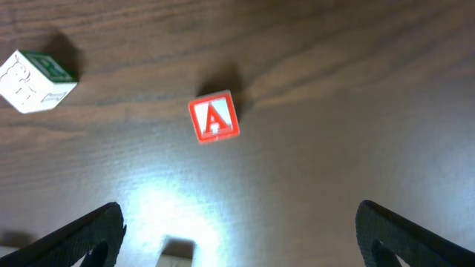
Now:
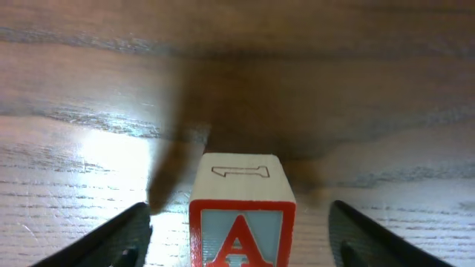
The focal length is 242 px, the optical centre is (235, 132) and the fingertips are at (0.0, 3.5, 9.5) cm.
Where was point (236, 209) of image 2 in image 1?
[207, 101]
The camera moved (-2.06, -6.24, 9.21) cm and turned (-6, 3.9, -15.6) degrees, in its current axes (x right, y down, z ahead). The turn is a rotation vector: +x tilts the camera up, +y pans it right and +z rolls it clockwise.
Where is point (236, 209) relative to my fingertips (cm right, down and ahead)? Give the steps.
Match in image 1: (207, 101)
Lens distortion: small
Corrected for the turn = (207, 101) rotated by (6, -3.9, 15.6) degrees = (203, 66)
Shift in y = 66 - 209 = -143 px
Pixels from centre = 66 - 132 = -66 px
Depth = (focal length * move down - pixels from centre * move ahead) / shift = (242 * (-6.24) - (-66) * 9.21) / (-143) = (-1510.08 - (-607.86)) / (-143) = -902.22 / (-143) = 6.3 cm
Right of the camera = (x - centre x) * depth / focal length = (236 - 235) * 6.3 / 242 = 0.0 cm
Down from the camera = (y - centre y) * depth / focal length = (209 - 132) * 6.3 / 242 = 2.0 cm
Offset = (right, down, depth) - fingertips = (0.0, 2.0, 6.3) - (0.0, 3.5, 9.5) = (0.0, -1.5, -3.2) cm
Is that point where the fingertips would close? no
